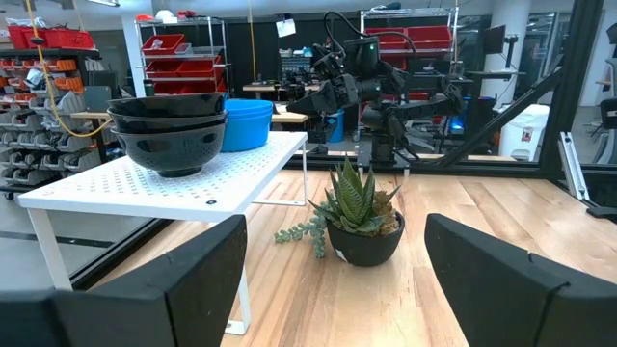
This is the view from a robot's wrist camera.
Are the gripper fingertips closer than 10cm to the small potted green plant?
No.

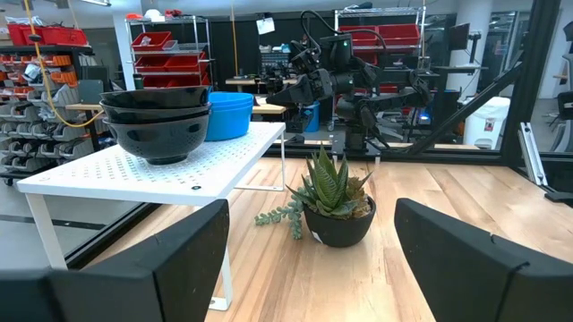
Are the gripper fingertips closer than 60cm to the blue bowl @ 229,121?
Yes.

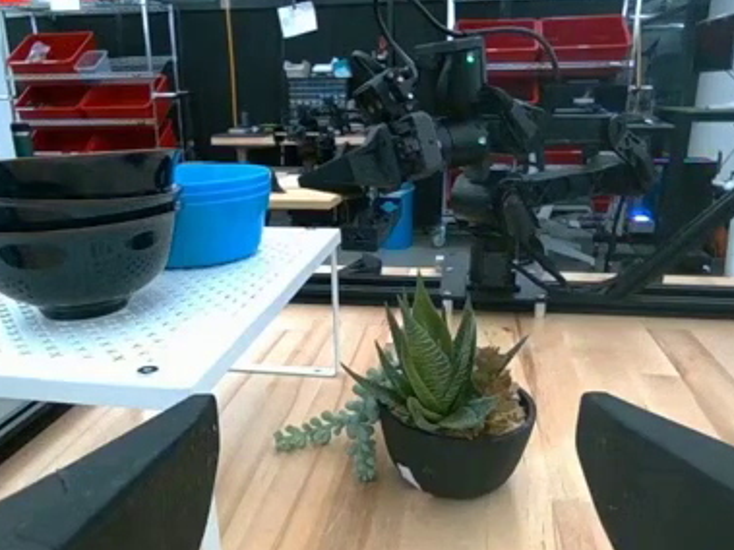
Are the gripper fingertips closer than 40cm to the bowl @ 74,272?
Yes.

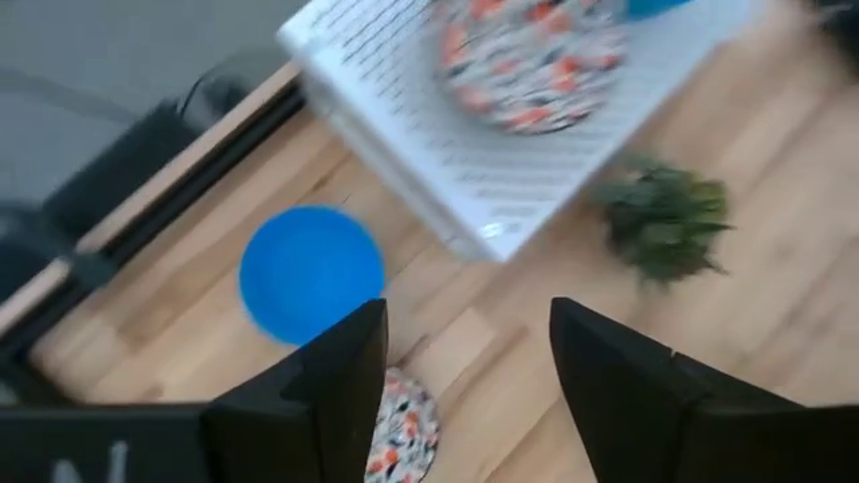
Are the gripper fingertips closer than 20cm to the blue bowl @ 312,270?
No.

